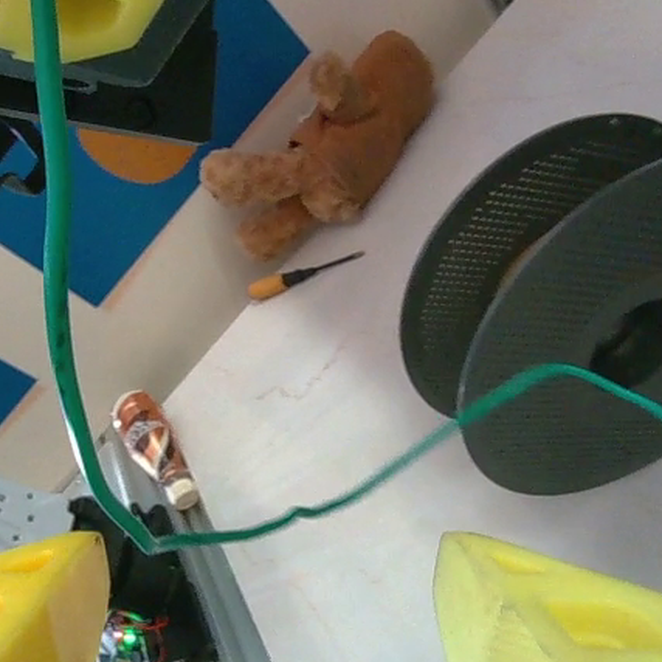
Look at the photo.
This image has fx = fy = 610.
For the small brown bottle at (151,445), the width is 5.1 cm.
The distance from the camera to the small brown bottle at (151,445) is 69.3 cm.
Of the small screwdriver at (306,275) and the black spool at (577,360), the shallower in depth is the black spool.
